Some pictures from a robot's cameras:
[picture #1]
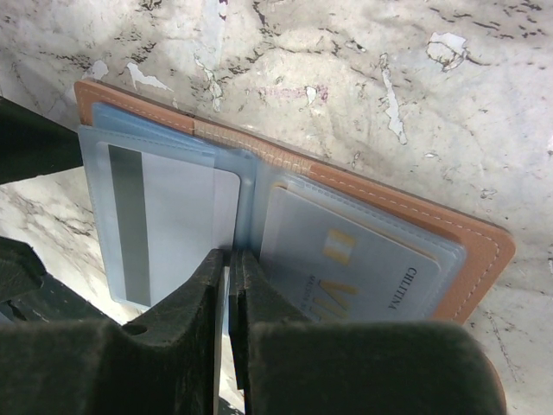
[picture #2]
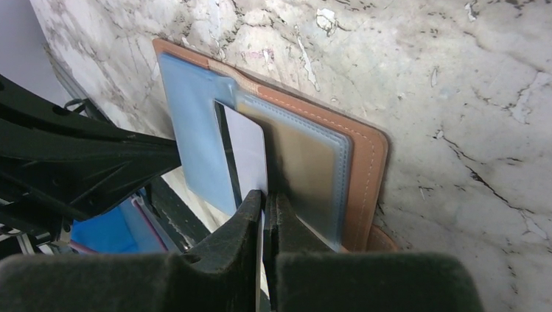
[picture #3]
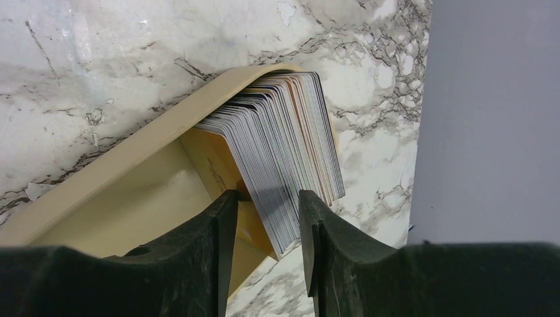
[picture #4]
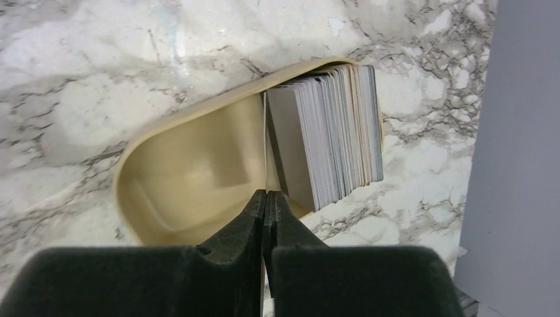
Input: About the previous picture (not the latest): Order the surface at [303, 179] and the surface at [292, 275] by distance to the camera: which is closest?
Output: The surface at [303, 179].
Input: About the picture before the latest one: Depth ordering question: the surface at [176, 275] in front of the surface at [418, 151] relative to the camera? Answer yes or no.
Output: Yes.
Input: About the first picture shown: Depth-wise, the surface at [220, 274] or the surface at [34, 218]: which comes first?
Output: The surface at [220, 274].
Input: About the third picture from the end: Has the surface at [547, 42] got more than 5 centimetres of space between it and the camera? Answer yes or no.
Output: Yes.
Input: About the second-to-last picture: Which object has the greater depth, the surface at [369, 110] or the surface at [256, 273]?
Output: The surface at [369, 110].
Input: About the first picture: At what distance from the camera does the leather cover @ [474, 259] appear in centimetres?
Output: About 10.9 centimetres.
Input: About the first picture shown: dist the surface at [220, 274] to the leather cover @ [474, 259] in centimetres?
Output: About 7.4 centimetres.
